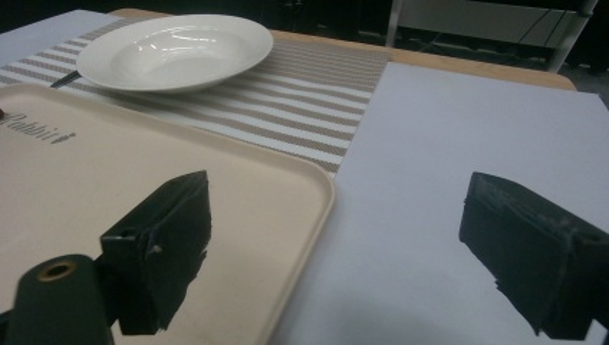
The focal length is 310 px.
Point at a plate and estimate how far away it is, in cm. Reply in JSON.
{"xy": [171, 53], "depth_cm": 40.4}
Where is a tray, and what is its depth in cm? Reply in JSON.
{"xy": [89, 153], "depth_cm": 26.6}
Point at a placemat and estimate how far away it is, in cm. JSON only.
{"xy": [287, 107], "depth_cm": 32.3}
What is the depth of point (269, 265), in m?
0.190
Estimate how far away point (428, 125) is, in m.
0.299
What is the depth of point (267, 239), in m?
0.203
